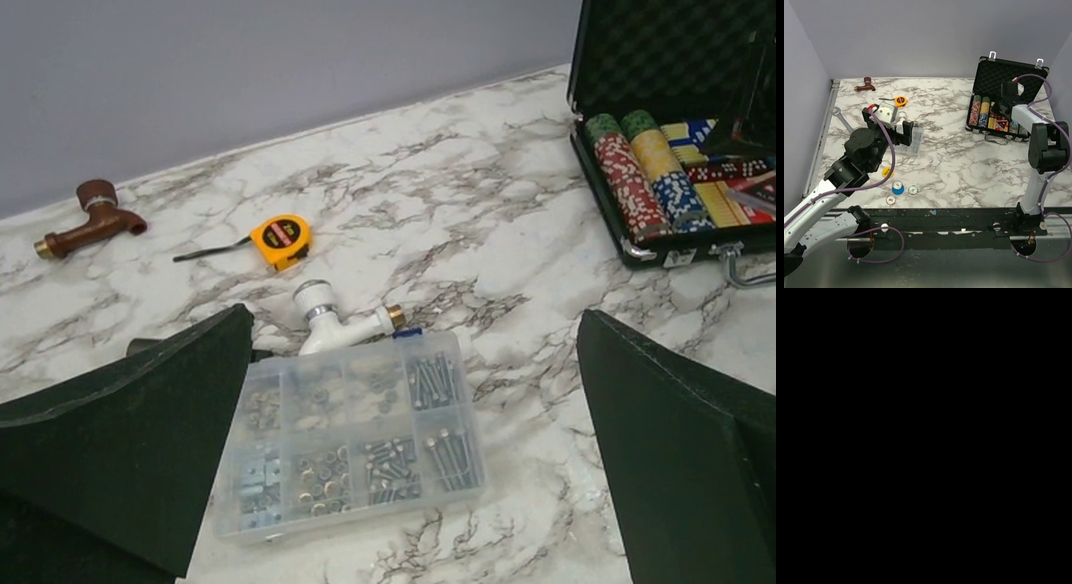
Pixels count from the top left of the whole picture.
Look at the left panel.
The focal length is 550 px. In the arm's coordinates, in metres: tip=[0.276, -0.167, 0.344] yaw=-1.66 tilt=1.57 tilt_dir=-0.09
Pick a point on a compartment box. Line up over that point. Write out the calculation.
Compartment box: at (352, 438)
Where the gripper would land: (436, 564)
Error right in the image ≈ -0.069 m
Error up in the image ≈ 0.092 m
Image right, in the arm's axes = (cos(yaw), sin(yaw)) = (cos(-1.66), sin(-1.66)) = (-0.089, -0.996)
Image up, in the arm's axes = (-sin(yaw), cos(yaw)) = (0.996, -0.089)
Move = error right × image right + error up × image up = -0.069 × (-0.089, -0.996) + 0.092 × (0.996, -0.089) = (0.098, 0.061) m
Target = tip + move = (0.276, -0.167) + (0.098, 0.061) = (0.374, -0.106) m
Length of the move = √(0.098² + 0.061²) = 0.115 m
Lined up already (within 0.02 m)? 0.115 ≥ 0.02, so no
